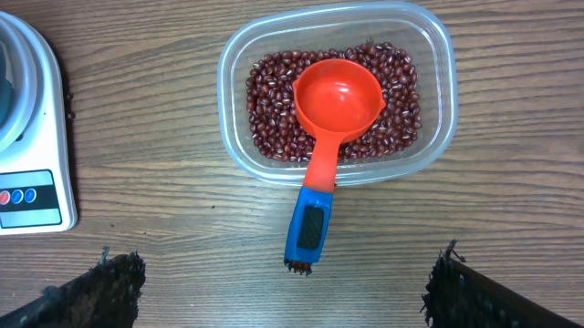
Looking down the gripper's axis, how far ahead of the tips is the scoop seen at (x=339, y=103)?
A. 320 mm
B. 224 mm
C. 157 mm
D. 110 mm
C
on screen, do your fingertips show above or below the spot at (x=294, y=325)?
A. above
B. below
A
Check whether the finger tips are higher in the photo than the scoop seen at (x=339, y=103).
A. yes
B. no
B
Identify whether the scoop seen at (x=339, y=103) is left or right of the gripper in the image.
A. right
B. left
A
